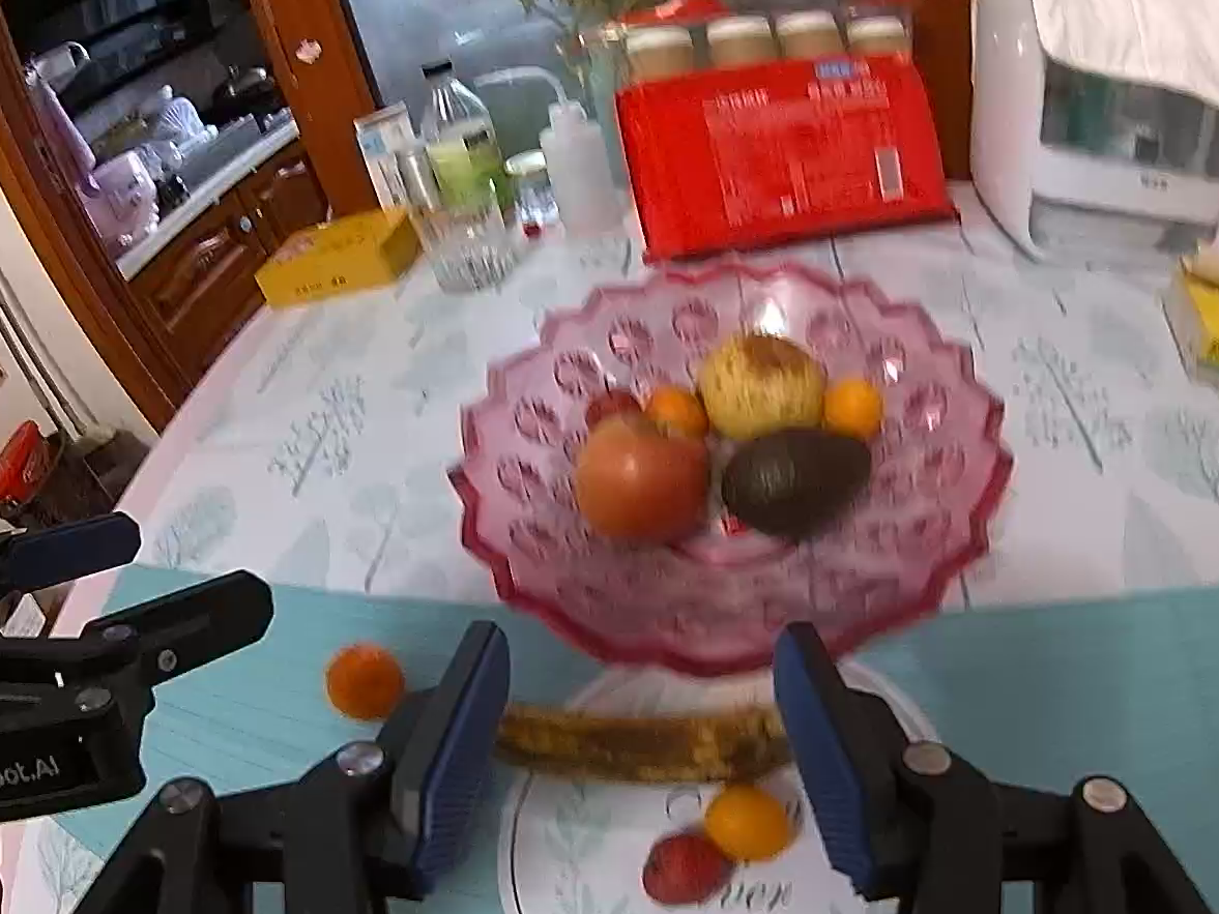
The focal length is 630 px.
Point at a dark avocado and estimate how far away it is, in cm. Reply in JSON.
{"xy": [790, 483], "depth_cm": 29.4}
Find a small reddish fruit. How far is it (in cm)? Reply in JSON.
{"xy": [687, 867], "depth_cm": 20.6}
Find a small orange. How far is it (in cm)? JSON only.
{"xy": [365, 675], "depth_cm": 27.6}
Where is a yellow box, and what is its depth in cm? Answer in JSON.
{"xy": [365, 251], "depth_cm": 57.5}
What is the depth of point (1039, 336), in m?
0.403
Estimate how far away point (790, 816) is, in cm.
23.7
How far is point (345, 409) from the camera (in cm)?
47.4
